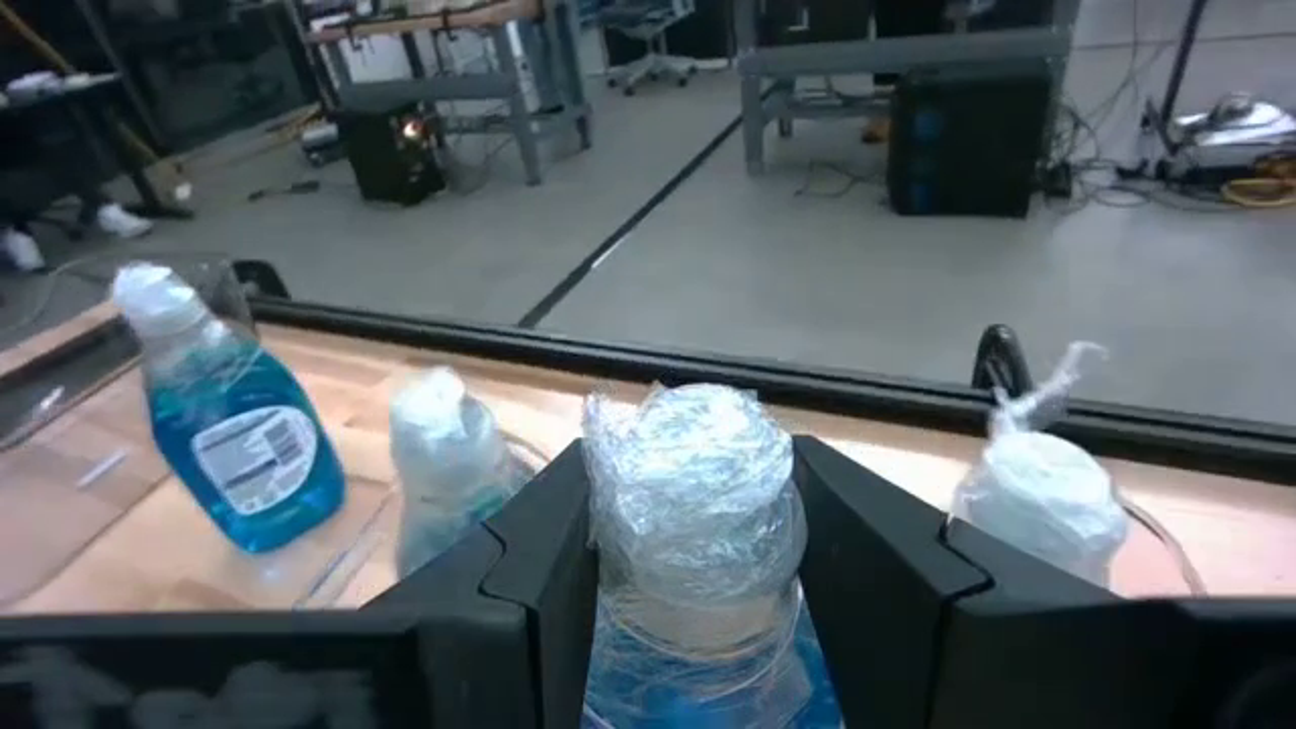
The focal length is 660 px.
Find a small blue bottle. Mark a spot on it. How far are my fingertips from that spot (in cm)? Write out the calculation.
Where the fingertips would meet: at (707, 471), depth ≈ 10.9 cm
Small blue bottle: at (239, 438), depth ≈ 34.4 cm
Forward = object depth - fingertip depth = 34.4 - 10.9 = 23.5 cm
Right of the fingertips ≈ -22.3 cm
Down from the fingertips ≈ 2.3 cm
Distance = sqrt(forward^2 + right^2 + down^2) = sqrt(23.5^2 + (-22.3)^2 + 2.3^2) = 32.5 cm
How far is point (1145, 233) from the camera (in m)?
2.133
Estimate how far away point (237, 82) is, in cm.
457.2
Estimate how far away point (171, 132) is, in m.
4.266
